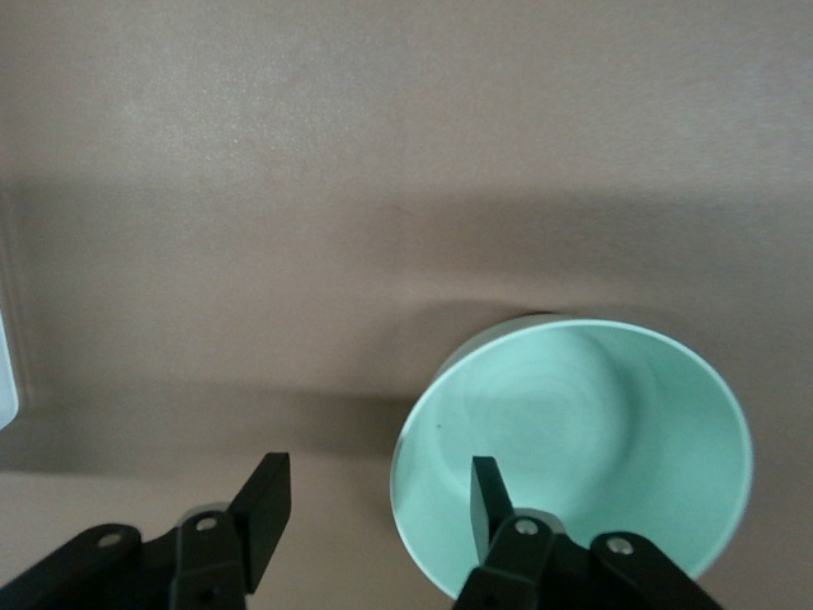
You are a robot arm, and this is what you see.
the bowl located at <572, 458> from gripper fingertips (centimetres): 9.4
